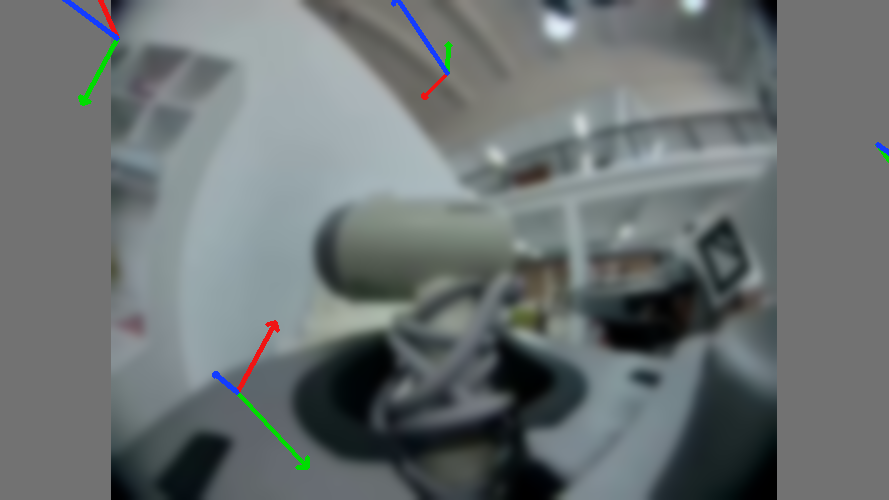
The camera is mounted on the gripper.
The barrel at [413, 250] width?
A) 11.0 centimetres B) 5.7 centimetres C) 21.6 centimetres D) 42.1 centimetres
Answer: B)
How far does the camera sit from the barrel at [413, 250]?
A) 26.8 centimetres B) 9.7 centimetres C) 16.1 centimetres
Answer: B)
